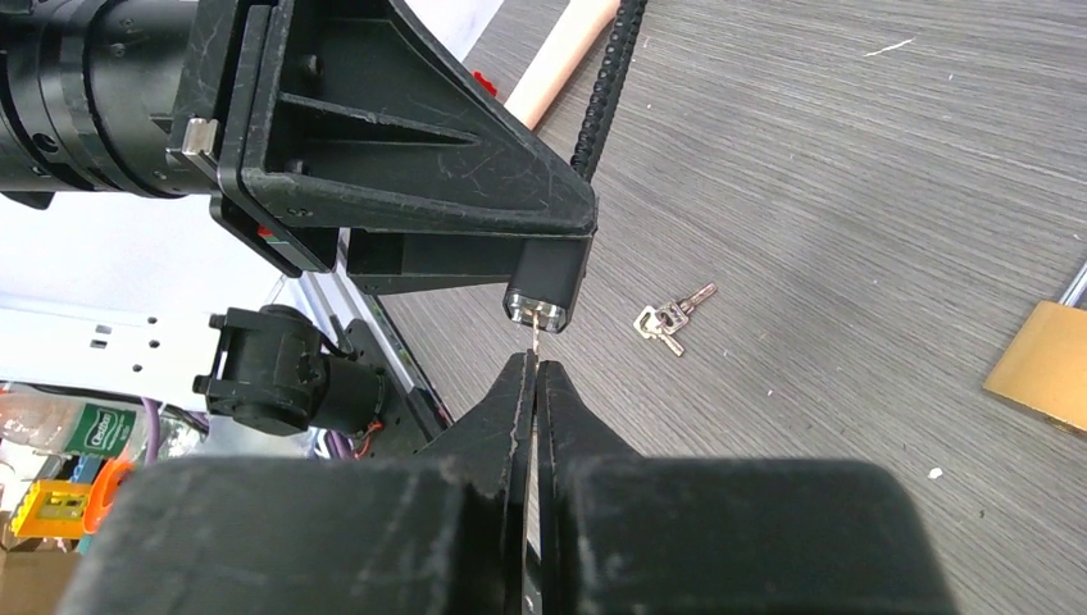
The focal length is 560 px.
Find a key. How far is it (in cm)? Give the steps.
Pixel: (673, 314)
Edge pixels: (660, 325), (715, 288)
Span in the image = sqrt((715 - 660)**2 + (325 - 288)**2) = 66 px
Real span ~ 4.1 cm
Depth = focal length * real span / span in the image = 560 * 4.1 / 66 = 34.8 cm
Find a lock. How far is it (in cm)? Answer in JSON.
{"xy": [1040, 372], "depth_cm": 22.2}
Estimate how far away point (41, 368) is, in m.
0.349
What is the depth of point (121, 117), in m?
0.149
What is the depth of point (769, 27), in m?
0.379
